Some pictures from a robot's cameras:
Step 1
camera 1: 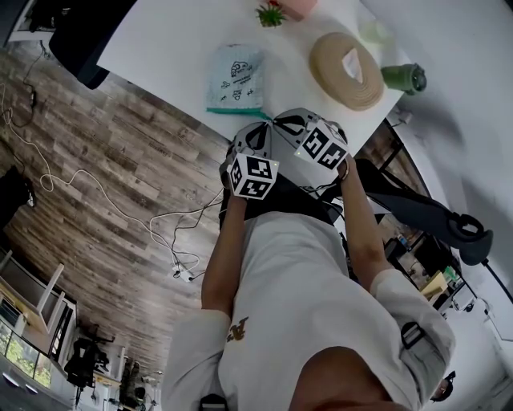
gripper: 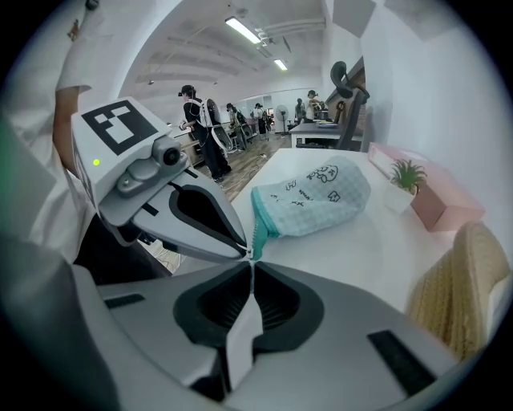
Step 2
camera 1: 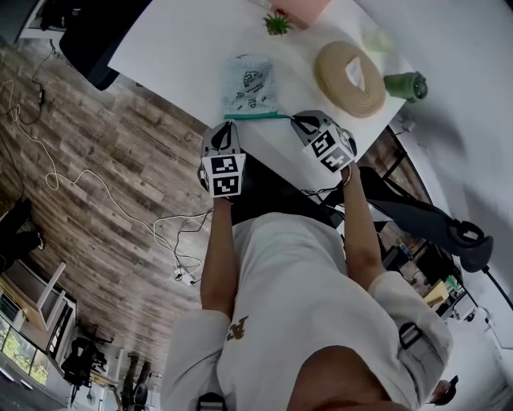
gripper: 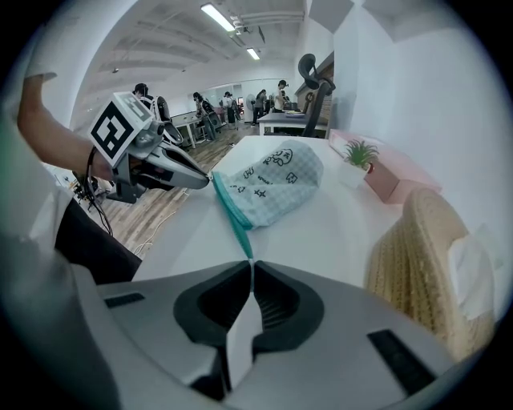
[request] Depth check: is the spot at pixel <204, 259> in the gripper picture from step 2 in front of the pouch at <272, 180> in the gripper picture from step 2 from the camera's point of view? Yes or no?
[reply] Yes.
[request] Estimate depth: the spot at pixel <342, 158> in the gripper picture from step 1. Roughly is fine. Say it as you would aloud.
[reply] Six inches.
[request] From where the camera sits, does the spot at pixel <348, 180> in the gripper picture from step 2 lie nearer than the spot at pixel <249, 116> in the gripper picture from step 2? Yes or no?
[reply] Yes.
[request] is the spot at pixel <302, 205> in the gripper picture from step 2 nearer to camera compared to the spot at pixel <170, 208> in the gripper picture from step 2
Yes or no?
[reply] Yes.
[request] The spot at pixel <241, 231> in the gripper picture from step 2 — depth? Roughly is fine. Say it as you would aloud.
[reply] Six inches.
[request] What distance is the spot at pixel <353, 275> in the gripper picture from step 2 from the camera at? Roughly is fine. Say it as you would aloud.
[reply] Four inches.
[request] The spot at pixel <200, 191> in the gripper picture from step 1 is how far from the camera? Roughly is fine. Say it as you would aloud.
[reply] Five inches.
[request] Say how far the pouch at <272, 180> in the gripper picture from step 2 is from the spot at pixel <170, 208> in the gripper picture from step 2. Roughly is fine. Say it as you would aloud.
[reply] Sixty-four inches.
